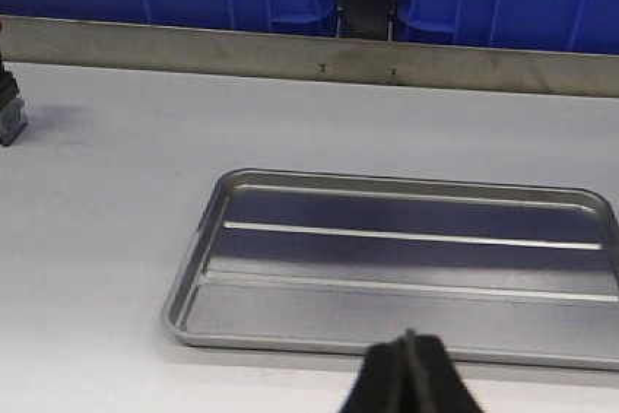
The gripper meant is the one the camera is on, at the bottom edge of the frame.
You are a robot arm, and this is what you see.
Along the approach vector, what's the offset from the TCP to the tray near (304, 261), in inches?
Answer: about 9.9 in
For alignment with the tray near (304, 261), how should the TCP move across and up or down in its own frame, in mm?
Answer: 52 mm left, 96 mm down
